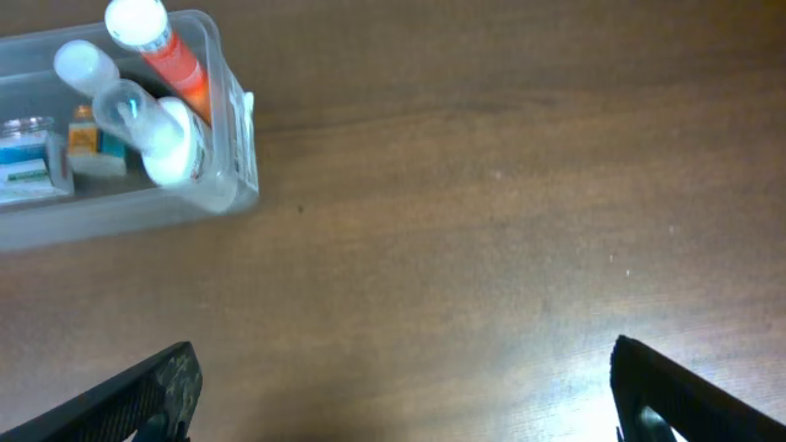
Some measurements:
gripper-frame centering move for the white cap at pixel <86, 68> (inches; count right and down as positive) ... -7.7, -2.1
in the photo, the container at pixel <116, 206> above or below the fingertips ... above
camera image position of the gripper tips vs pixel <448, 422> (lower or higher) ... higher
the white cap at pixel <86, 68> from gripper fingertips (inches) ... 11.2
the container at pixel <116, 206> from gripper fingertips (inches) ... 10.4
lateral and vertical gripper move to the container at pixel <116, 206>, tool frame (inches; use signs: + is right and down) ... -7.5, 1.4
